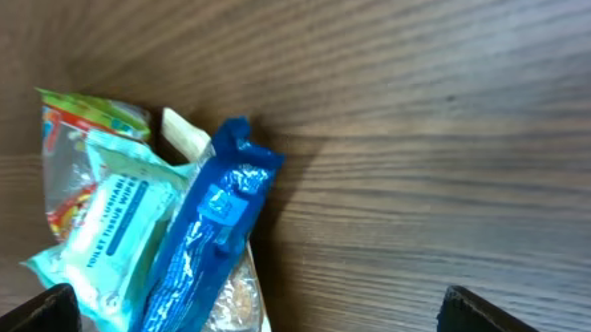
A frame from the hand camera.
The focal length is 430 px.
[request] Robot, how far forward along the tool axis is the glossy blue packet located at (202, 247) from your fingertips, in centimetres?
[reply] 11.8
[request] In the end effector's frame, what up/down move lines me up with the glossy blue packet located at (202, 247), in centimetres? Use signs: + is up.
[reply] -7.3
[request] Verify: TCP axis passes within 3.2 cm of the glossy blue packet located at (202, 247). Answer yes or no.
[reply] No
